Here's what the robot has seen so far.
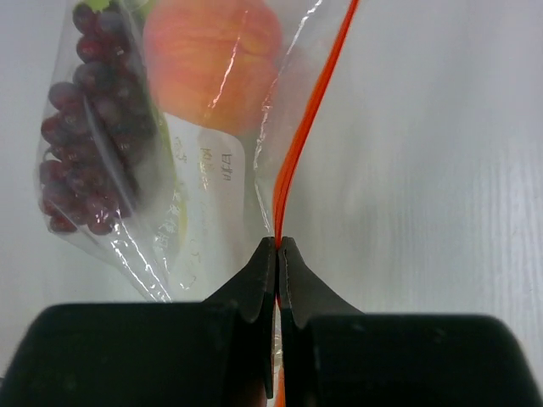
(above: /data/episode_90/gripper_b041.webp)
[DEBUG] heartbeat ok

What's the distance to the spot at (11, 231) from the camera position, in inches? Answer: 13.4in
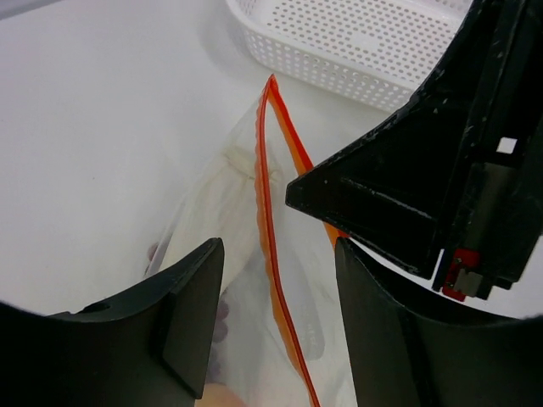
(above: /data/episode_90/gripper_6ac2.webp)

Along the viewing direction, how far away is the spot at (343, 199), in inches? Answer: 5.9in
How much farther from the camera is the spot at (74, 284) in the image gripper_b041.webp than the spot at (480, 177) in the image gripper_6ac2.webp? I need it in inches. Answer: 8.4in
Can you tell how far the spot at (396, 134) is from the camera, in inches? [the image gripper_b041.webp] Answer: 8.3in
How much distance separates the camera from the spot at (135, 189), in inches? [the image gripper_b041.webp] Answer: 8.1in
